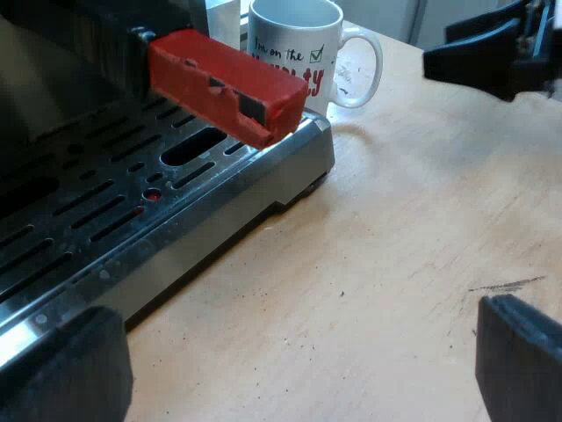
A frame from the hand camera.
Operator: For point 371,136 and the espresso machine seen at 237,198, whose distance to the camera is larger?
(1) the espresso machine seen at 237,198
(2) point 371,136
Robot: (2) point 371,136
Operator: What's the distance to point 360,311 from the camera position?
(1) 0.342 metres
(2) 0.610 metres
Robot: (1) 0.342 metres
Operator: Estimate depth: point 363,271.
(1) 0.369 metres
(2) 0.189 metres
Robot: (1) 0.369 metres
